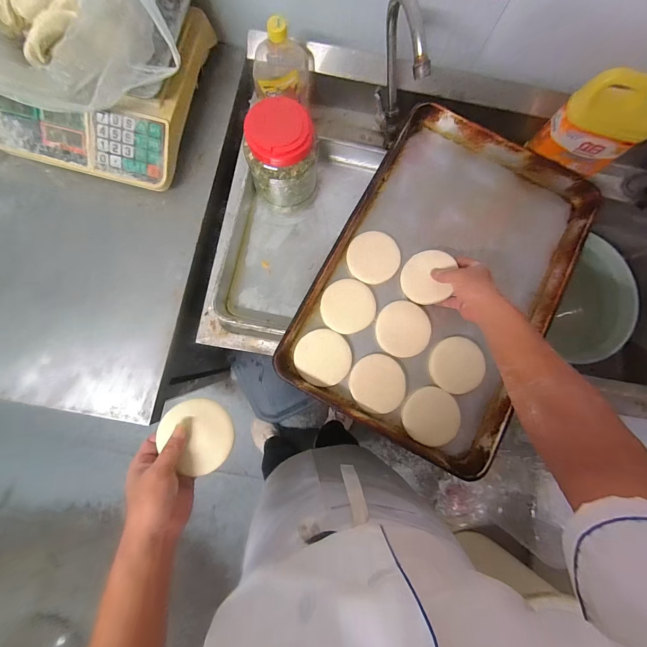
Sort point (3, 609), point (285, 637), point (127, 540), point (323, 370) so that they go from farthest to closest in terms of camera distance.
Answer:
1. point (3, 609)
2. point (323, 370)
3. point (127, 540)
4. point (285, 637)

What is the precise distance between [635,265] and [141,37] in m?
1.304

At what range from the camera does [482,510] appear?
50.78 inches

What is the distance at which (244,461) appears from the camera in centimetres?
133.8

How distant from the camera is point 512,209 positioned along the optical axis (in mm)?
614

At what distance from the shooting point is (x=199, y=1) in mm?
589

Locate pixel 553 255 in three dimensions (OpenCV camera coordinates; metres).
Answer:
(0.467, -0.140, 0.619)

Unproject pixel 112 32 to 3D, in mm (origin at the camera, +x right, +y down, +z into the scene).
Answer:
(-315, -435, 445)

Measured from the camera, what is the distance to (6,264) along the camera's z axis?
0.586m

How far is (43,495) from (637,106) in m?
2.264

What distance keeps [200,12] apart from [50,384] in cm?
75.5

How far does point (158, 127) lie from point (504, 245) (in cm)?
69.3

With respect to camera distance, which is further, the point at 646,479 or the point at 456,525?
the point at 456,525

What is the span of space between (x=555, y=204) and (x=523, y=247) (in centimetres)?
12.9

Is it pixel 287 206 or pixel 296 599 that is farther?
pixel 287 206

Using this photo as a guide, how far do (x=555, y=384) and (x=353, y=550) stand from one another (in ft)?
0.980

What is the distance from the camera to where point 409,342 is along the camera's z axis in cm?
56.5

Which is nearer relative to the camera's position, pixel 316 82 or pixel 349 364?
pixel 349 364

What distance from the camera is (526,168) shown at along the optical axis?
2.033ft

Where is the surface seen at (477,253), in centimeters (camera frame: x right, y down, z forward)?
(30.5, -14.1, 60.6)

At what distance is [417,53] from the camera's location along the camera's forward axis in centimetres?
40.9

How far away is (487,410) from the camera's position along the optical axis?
22.44 inches

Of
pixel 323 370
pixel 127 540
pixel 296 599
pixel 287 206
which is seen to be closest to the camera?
pixel 296 599
